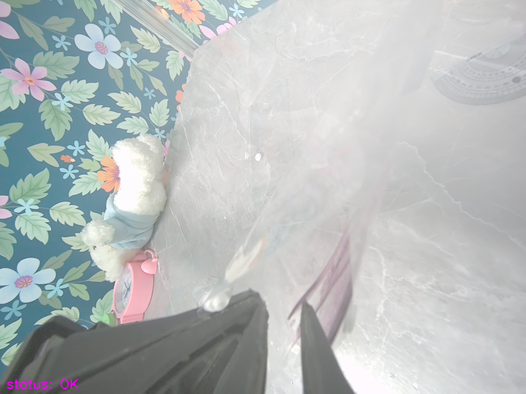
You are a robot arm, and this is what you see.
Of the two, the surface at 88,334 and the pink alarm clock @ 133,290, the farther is the pink alarm clock @ 133,290.
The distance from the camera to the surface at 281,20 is 39.9 cm.
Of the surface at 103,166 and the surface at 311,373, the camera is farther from the surface at 103,166.
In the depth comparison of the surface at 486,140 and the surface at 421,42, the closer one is the surface at 486,140.
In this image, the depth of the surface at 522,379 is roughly 14.1 cm.
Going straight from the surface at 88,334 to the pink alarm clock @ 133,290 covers 44.4 cm.
